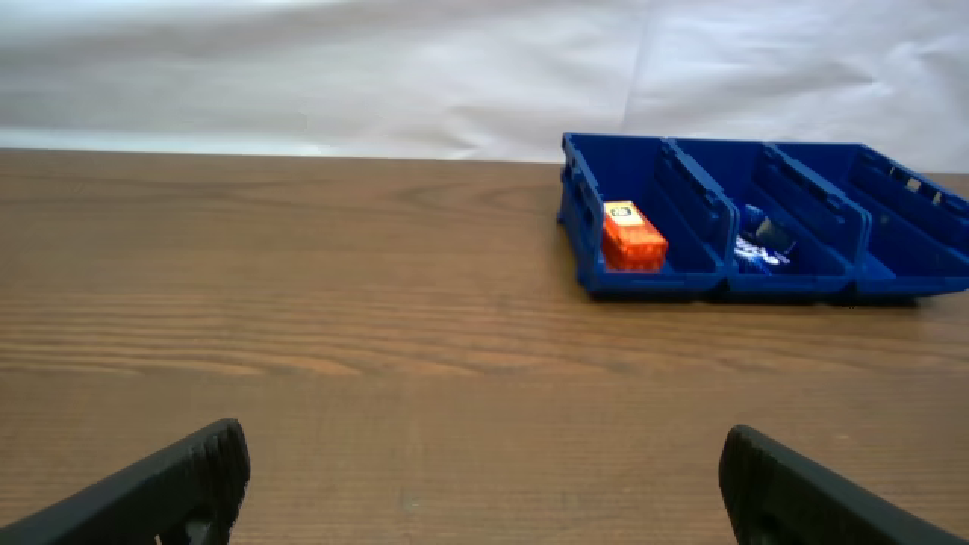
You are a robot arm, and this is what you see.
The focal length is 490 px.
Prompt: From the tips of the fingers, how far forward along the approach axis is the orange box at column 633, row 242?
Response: 0.281 metres

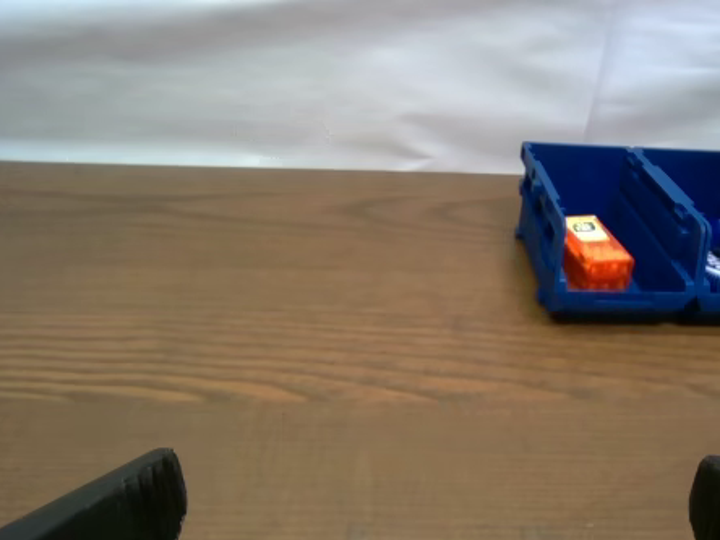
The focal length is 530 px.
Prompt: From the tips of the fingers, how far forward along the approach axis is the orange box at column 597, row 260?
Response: 0.281 metres

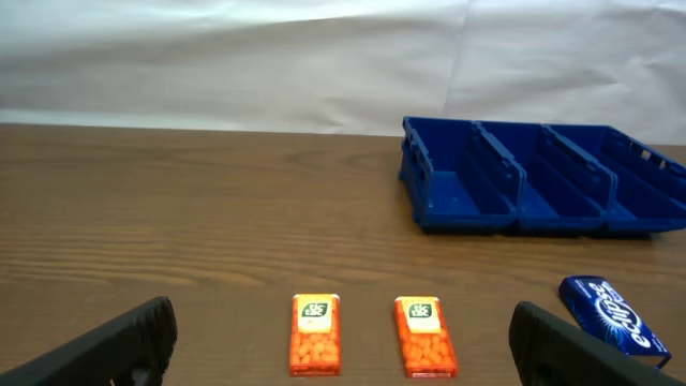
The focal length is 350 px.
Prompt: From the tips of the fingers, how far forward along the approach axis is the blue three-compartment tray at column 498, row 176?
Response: 0.299 metres

